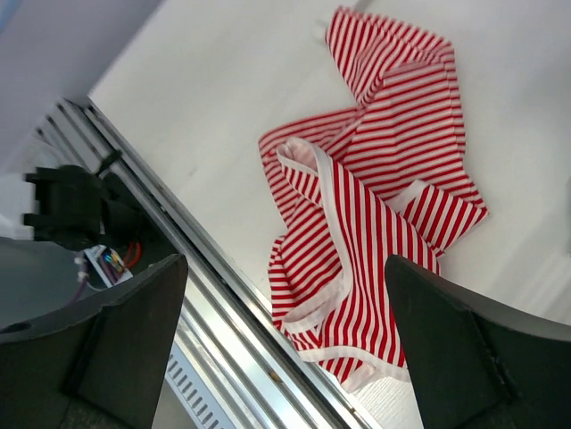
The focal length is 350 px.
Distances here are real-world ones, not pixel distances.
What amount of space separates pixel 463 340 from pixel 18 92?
0.74m

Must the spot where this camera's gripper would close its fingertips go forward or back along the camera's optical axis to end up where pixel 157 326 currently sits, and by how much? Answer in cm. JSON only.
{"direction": "back", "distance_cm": 3.2}

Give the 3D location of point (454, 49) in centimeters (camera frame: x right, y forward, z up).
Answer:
(19.2, 40.1, 19.5)

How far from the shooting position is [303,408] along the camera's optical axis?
14.91 inches

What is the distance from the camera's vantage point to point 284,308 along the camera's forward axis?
379 mm

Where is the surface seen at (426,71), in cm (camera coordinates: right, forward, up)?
(14.1, 35.6, 15.0)

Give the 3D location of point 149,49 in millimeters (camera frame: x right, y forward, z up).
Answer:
(-234, 579, 282)

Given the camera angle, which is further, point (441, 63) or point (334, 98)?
point (334, 98)

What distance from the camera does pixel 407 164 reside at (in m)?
0.36

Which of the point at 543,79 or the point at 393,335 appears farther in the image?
the point at 543,79

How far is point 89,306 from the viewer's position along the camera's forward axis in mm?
91

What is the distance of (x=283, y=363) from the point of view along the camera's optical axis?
39.8 centimetres

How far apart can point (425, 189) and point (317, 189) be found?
10.9cm

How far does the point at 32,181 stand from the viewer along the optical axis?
1.193 feet

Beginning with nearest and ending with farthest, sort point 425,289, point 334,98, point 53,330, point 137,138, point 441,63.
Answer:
point 53,330, point 425,289, point 441,63, point 334,98, point 137,138

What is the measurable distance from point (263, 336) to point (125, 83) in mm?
472

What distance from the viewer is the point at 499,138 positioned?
0.37 m

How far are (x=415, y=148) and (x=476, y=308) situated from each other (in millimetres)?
302

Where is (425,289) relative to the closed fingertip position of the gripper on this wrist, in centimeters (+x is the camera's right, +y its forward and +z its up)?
(4.4, -4.1, -0.3)

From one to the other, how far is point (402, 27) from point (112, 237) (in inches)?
17.12

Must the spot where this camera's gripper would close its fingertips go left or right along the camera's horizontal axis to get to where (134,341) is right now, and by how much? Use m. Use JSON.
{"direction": "left", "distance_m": 0.043}

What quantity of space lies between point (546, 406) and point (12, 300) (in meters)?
0.71

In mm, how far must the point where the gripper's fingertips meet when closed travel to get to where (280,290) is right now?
241

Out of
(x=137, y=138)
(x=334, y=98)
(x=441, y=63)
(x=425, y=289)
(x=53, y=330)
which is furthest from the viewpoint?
(x=137, y=138)

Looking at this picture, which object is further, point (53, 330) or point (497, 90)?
point (497, 90)

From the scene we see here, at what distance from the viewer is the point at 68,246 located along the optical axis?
1.316 ft

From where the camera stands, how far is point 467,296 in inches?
3.80
